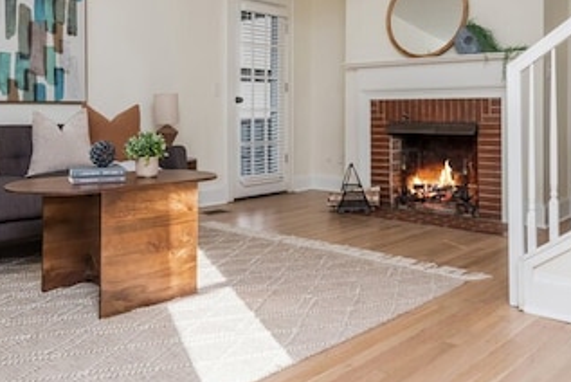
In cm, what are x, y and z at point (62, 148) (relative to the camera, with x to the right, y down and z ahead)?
(-145, -28, 382)

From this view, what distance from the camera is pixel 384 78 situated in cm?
545

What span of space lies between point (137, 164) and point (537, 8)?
11.4 ft

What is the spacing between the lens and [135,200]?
8.76ft

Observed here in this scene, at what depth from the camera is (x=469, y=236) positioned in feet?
14.3

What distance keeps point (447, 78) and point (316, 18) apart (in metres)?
2.20

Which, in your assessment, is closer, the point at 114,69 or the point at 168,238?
the point at 168,238

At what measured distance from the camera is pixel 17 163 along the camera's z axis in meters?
3.88

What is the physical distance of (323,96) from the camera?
6.80m

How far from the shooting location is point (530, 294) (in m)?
2.80

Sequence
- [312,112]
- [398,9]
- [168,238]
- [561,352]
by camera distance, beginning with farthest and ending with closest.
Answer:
[312,112] → [398,9] → [168,238] → [561,352]

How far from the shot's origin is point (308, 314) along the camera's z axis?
8.91 feet

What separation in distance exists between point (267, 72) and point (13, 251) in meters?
3.41

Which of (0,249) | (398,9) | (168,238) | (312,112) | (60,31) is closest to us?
(168,238)

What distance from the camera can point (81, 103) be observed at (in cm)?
465

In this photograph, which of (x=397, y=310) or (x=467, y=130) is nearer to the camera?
(x=397, y=310)

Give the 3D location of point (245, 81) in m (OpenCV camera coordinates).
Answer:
(-0.41, -1.13, 6.11)

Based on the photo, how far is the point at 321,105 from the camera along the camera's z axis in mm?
6827

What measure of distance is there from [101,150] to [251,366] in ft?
4.25

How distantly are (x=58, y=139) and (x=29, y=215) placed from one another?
66 cm

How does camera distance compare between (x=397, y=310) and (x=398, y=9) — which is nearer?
(x=397, y=310)

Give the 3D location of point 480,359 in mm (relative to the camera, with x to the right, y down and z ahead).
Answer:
(687, 588, 2283)

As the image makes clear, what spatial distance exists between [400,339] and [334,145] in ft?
14.5
